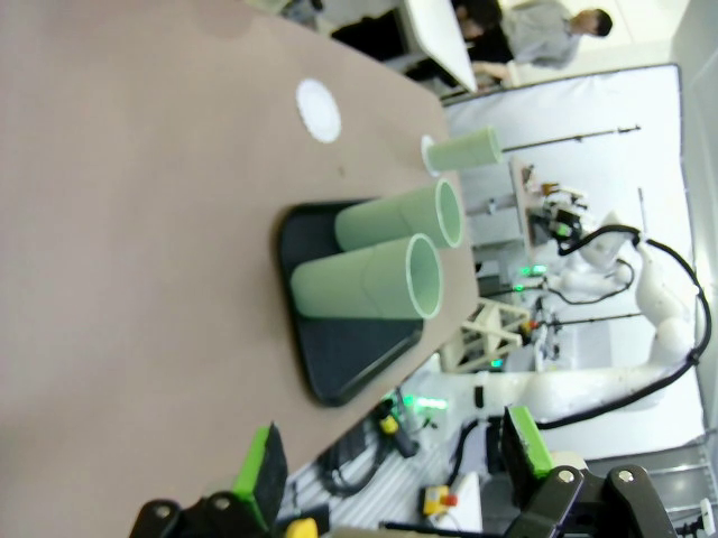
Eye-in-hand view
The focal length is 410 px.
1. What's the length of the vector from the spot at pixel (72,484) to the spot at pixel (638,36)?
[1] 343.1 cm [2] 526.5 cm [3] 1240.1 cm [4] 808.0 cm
[2] 526.5 cm
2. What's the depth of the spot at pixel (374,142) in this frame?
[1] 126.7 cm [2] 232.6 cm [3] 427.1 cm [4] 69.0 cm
[4] 69.0 cm
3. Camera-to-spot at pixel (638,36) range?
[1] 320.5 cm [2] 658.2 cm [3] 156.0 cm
[1] 320.5 cm
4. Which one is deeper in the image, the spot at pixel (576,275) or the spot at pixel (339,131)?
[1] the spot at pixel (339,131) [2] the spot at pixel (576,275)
[2] the spot at pixel (576,275)
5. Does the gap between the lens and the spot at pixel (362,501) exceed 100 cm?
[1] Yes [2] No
[2] No
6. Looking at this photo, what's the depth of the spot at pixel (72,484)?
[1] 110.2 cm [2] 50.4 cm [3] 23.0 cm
[3] 23.0 cm
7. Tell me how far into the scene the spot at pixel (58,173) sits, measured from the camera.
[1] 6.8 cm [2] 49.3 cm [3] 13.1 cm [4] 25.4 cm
[4] 25.4 cm
